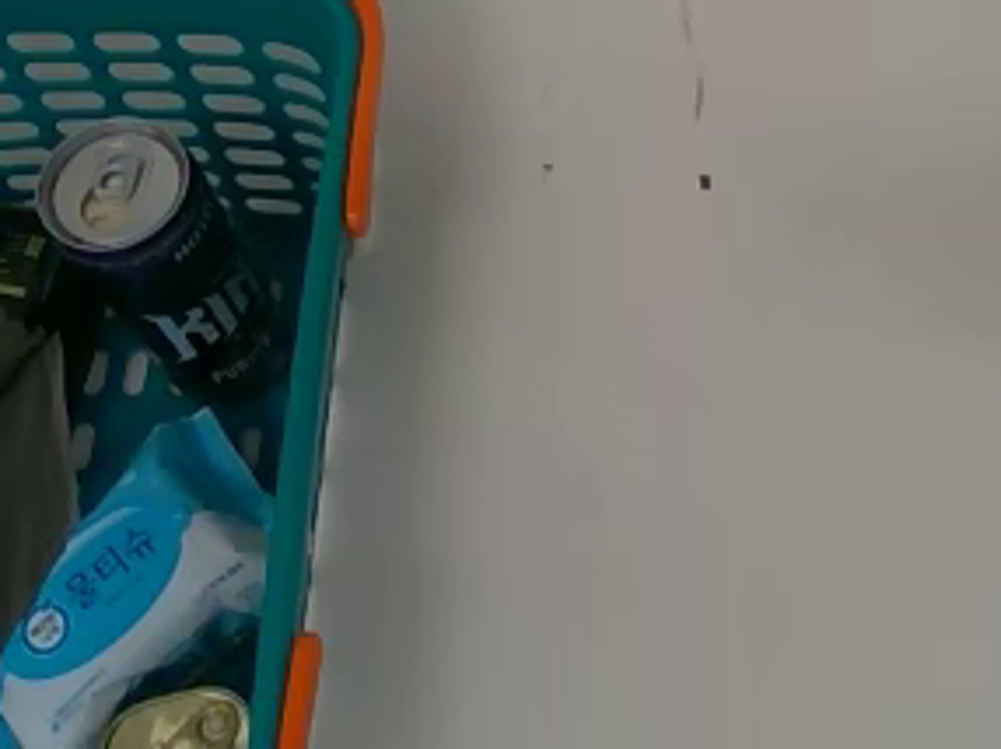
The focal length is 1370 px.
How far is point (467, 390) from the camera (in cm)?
46.6
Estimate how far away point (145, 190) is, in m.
0.488
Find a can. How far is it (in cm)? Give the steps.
Position in the image: (131, 208)
Edges: (112, 299), (228, 222)
Size in pixels = √((228 - 112)² + (299 - 222)²) = 139 px
True size ≈ 4.9 cm
Distance from the camera = focal length · true size / size in pixels = 1370 · 4.9 / 139 = 48.3 cm
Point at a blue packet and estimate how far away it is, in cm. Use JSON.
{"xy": [152, 586], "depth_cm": 51.7}
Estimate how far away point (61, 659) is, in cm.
50.6
